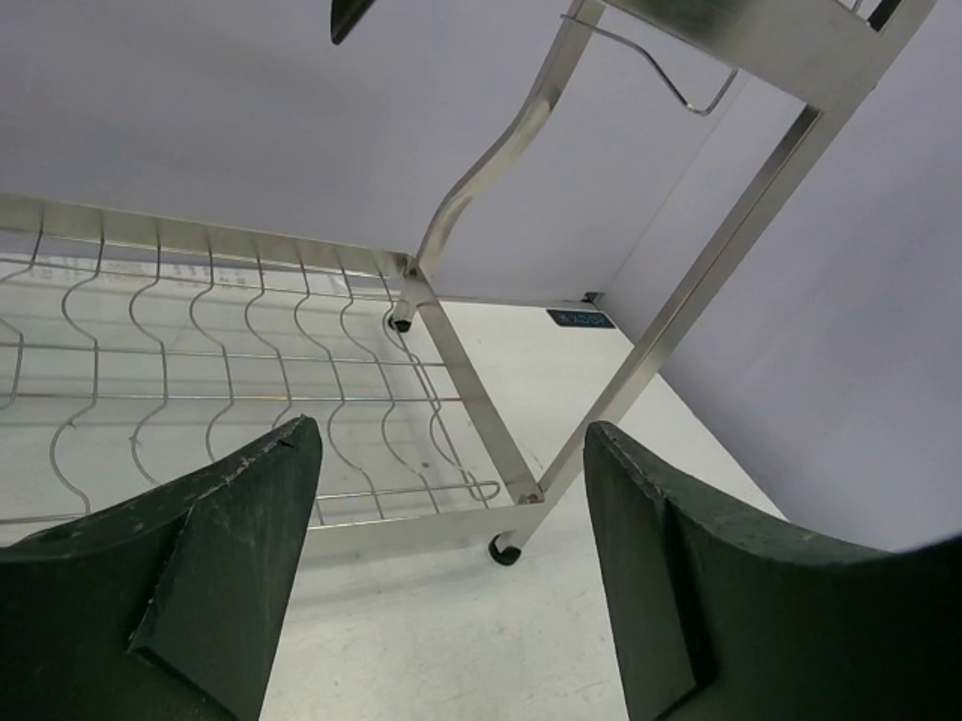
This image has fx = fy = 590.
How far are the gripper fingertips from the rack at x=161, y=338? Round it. 39cm.
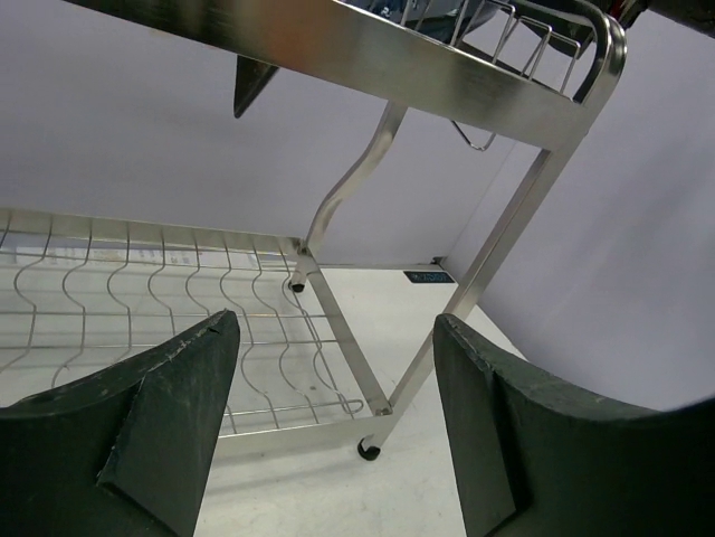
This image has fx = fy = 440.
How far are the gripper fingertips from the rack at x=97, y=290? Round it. 44cm.
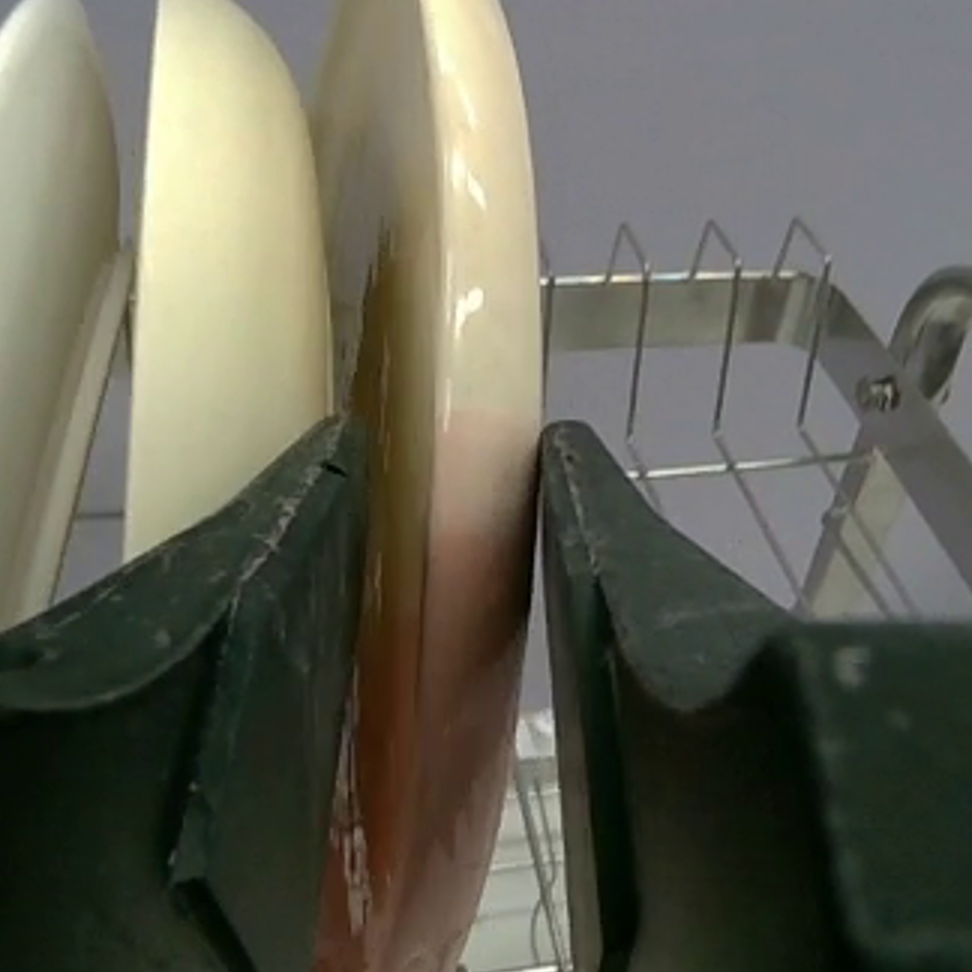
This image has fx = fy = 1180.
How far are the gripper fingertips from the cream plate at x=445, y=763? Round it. 4cm.
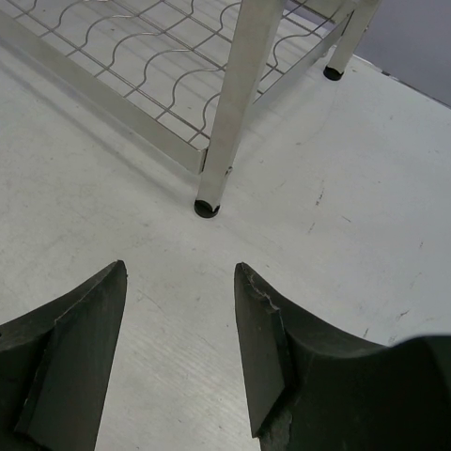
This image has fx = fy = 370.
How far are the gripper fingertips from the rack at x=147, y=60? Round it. 35cm.
